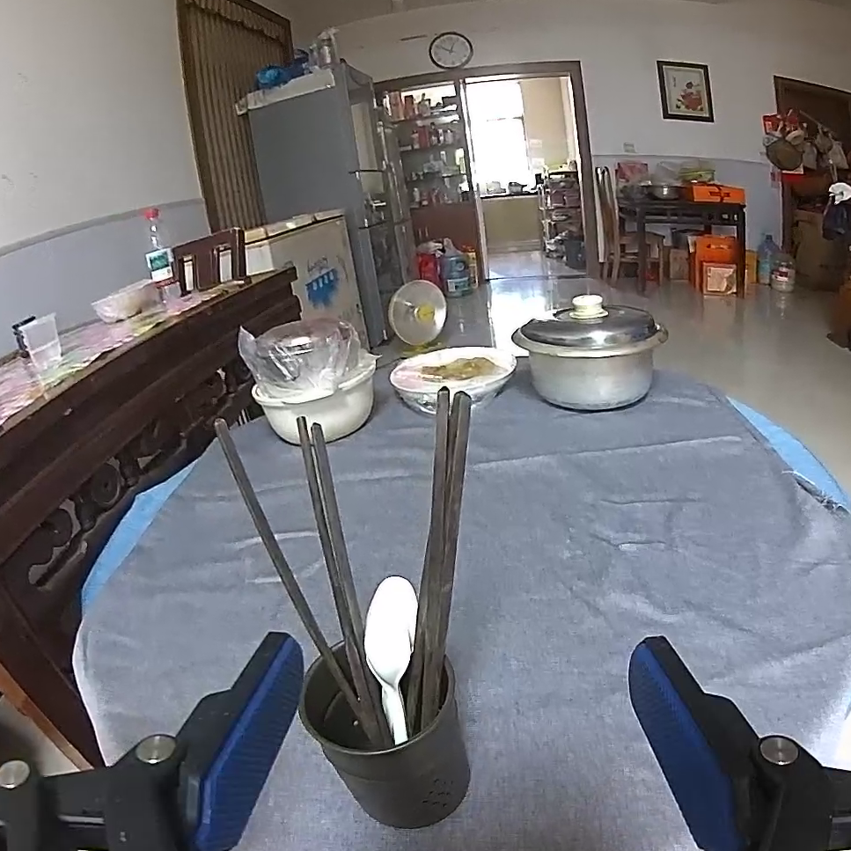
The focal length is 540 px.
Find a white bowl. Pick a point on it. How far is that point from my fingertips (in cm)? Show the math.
Where the fingertips would meet: pixel (466, 644), depth ~ 12.9 cm
White bowl: pixel (342, 412), depth ~ 71.3 cm
Forward = object depth - fingertip depth = 71.3 - 12.9 = 58.4 cm
Right of the fingertips ~ -16.2 cm
Down from the fingertips ~ -14.8 cm
Straight-line distance = sqrt(forward**2 + right**2 + down**2) = sqrt(58.4**2 + (-16.2)**2 + (-14.8)**2) = 62.4 cm
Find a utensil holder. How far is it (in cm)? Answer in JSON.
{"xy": [415, 781], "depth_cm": 24.5}
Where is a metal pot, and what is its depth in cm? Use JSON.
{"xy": [591, 356], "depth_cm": 65.3}
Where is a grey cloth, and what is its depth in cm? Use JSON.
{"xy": [616, 527], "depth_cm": 49.7}
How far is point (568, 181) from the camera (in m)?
4.321
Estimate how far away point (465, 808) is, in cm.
28.6
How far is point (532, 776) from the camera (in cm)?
30.0
